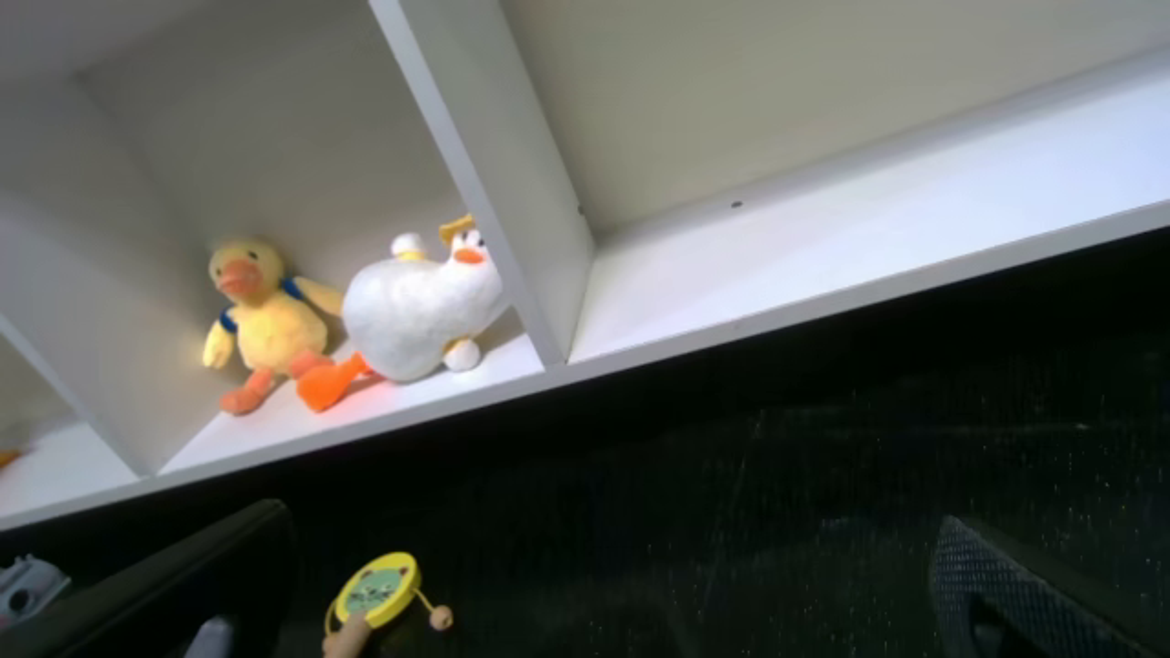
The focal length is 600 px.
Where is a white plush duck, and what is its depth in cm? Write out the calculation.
Position in the image: (425, 304)
Edge pixels: (377, 264), (412, 379)
Size in the image = √((412 − 377)² + (379 − 264)²) = 120 px
Real size ≈ 7.3 cm
Distance from the camera = focal length × real size / size in the image = 600 × 7.3 / 120 = 36.5 cm
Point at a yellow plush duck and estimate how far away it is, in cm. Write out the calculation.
Position in the image: (269, 318)
Edge pixels: (268, 394), (277, 255)
Size in the image = √((277 − 268)² + (394 − 255)²) = 139 px
Real size ≈ 10.7 cm
Distance from the camera = focal length × real size / size in the image = 600 × 10.7 / 139 = 46.2 cm
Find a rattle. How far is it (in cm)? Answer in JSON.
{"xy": [379, 591], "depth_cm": 33.9}
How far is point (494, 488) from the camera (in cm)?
40.5
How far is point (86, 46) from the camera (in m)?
0.388
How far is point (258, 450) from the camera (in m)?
0.387
